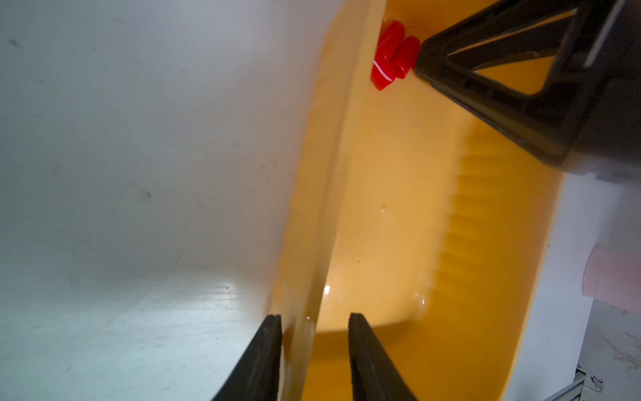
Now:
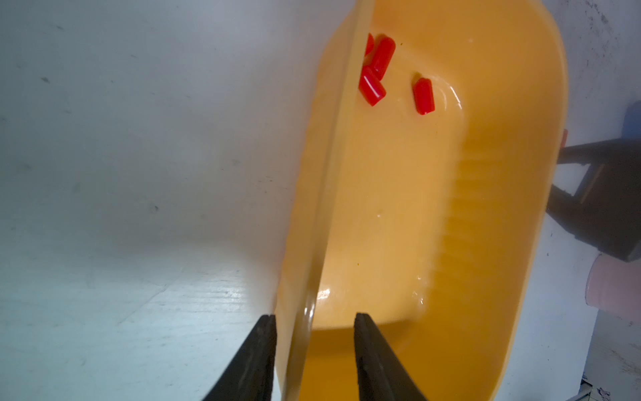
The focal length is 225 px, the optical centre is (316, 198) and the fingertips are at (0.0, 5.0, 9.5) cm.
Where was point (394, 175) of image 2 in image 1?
[400, 166]
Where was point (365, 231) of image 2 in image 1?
[369, 226]
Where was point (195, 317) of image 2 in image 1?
[194, 315]
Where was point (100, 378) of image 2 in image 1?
[88, 385]
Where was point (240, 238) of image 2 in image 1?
[240, 229]
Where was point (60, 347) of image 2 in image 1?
[41, 351]
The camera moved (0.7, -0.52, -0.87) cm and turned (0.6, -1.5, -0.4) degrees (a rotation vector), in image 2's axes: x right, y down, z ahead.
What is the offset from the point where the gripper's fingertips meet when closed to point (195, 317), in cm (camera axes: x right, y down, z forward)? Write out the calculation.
In image 1: (194, 315)
Lens distortion: small
Without the rotation = (194, 315) rotated by (-0.6, 1.5, 0.4) degrees = (200, 316)
Shift in x = 200 - 195 = 5 px, too small to triangulate
Estimated depth ~ 12.8 cm
Right of the camera ~ -6.9 cm
Down from the camera ~ 6.4 cm
Offset = (right, down, depth) - fingertips = (-6.9, 6.4, 12.8) - (0.0, 5.0, 9.5) = (-6.9, 1.4, 3.3) cm
If I closed now, would that point be between the fingertips? no
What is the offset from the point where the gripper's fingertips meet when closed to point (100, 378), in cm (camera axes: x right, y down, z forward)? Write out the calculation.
In image 1: (88, 385)
Lens distortion: small
Without the rotation = (88, 385) rotated by (-0.6, 1.5, 0.4) degrees = (96, 383)
Shift in y = 383 - 378 = 5 px, too small to triangulate
Estimated depth ~ 11.2 cm
Right of the camera ~ -10.8 cm
Down from the camera ~ 8.5 cm
Offset = (right, down, depth) - fingertips = (-10.8, 8.5, 11.2) - (0.0, 5.0, 9.5) = (-10.8, 3.5, 1.7) cm
If I closed now, would that point be between the fingertips? no
